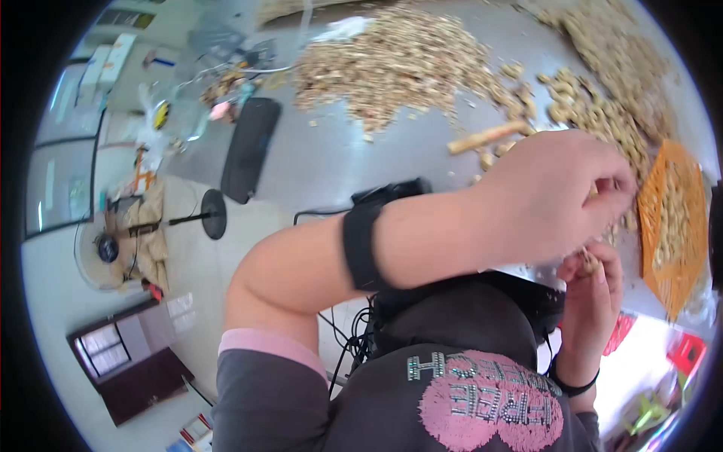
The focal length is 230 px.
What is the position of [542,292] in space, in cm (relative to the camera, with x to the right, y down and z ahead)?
(28.6, 9.0, 31.4)

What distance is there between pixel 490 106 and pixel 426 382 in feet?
0.934

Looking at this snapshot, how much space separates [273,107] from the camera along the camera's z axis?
0.277 m

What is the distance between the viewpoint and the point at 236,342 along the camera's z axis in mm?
136

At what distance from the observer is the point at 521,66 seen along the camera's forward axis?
17.5cm

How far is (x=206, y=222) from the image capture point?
1.310 metres

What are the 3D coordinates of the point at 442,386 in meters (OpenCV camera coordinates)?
(0.058, 0.126, 0.165)

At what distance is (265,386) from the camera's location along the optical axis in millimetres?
123

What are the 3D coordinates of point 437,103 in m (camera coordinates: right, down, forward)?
(0.067, -0.148, 0.215)

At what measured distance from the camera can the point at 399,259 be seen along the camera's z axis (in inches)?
5.02

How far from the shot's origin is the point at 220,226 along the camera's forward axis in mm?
1283

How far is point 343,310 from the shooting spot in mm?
1066

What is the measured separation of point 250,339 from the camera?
133 mm
